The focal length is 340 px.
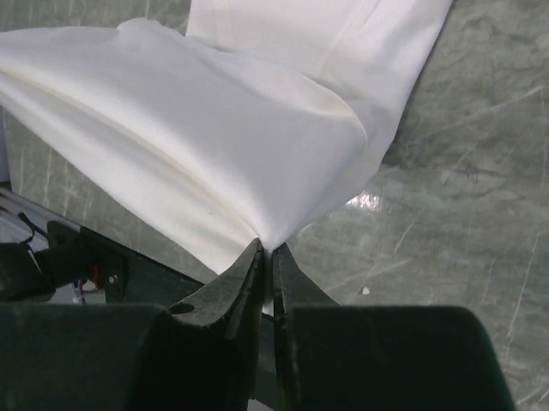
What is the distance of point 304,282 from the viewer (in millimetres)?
92

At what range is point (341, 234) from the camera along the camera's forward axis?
1.036 feet

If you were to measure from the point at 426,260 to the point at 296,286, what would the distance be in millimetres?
228

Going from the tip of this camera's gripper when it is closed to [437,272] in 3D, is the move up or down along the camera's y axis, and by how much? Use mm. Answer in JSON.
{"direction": "down", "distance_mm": 39}

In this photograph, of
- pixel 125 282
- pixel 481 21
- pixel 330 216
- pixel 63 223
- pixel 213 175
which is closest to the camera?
pixel 213 175

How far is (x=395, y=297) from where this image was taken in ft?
0.992

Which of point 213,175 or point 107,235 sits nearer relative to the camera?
point 213,175

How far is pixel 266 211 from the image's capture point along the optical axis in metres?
0.145

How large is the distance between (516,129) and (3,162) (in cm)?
81.6

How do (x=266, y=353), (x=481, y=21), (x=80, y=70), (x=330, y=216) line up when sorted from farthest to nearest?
(x=330, y=216)
(x=481, y=21)
(x=80, y=70)
(x=266, y=353)

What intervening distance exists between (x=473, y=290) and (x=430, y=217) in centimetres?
6.8

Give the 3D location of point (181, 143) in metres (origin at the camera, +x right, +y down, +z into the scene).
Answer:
(-0.049, -0.029, 0.163)

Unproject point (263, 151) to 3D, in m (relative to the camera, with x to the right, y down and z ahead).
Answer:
(-0.009, -0.028, 0.177)

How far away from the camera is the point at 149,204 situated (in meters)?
0.173

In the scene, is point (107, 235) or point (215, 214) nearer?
point (215, 214)

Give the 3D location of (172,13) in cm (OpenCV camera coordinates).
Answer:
(-11.6, -20.5, 35.8)

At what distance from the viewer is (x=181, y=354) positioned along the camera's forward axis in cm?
3.7

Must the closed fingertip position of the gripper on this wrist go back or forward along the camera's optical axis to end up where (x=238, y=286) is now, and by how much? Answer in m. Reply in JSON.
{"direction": "back", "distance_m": 0.059}

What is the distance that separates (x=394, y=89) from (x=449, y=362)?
25.9 centimetres

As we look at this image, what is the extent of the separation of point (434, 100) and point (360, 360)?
266 millimetres

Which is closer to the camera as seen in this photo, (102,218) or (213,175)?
(213,175)

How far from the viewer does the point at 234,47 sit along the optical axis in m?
0.323

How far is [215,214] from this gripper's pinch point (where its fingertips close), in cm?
3.1

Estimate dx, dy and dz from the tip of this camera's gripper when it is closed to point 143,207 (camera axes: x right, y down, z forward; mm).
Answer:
(-66, -16, 25)

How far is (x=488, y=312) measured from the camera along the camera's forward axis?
26.7cm

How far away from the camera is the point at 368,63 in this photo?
10.29 inches

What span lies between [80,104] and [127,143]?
0.039 meters
